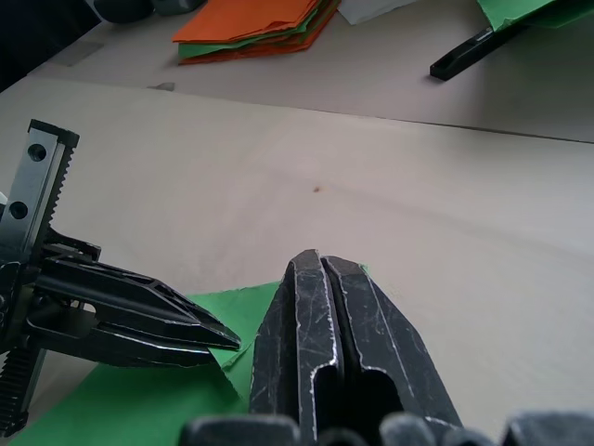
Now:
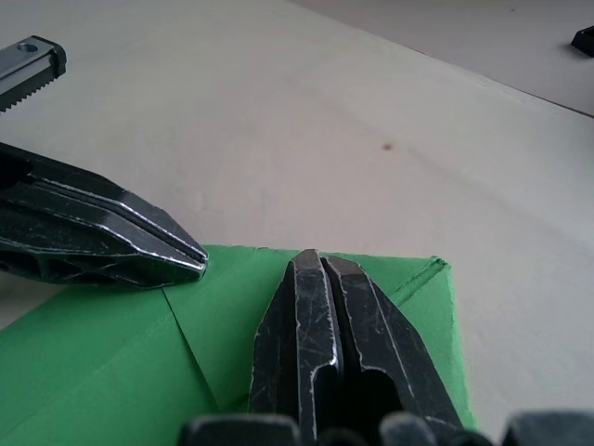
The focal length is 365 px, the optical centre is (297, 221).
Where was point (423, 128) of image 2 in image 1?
[340, 168]
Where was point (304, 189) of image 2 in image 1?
[268, 237]
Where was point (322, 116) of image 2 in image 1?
[269, 180]
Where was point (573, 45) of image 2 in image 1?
[431, 75]
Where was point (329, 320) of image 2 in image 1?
on the gripper
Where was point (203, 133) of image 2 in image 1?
[188, 218]
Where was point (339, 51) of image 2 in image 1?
[271, 128]
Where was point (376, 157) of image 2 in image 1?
[312, 199]
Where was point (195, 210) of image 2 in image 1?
[196, 275]
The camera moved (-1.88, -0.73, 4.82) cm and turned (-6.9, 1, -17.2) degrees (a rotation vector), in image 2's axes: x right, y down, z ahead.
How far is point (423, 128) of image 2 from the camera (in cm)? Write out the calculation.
Match in image 1: (340, 168)
Lens distortion: small
Without the rotation = (340, 168) rotated by (6.9, -1, 17.2) degrees = (355, 138)
Disparity in x = 355 - 423 = -68 px
Pixels from centre = 355 - 297 = 58 px
Depth = (focal length · move right - pixels from centre · move ahead) / disparity = (365 · (-1.88) - 58 · 4.82) / (-68) = (-686.2 - 279.56) / (-68) = -965.76 / (-68) = 14.2 cm
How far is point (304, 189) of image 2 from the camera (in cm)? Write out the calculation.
Match in image 1: (268, 237)
Lens distortion: small
Without the rotation = (268, 237) rotated by (6.9, -1, 17.2) degrees = (265, 183)
Disparity in x = 265 - 304 = -39 px
Pixels from centre = 265 - 297 = -32 px
Depth = (focal length · move right - pixels from centre · move ahead) / disparity = (365 · (-1.88) - (-32) · 4.82) / (-39) = (-686.2 - (-154.24)) / (-39) = -531.96 / (-39) = 13.6 cm
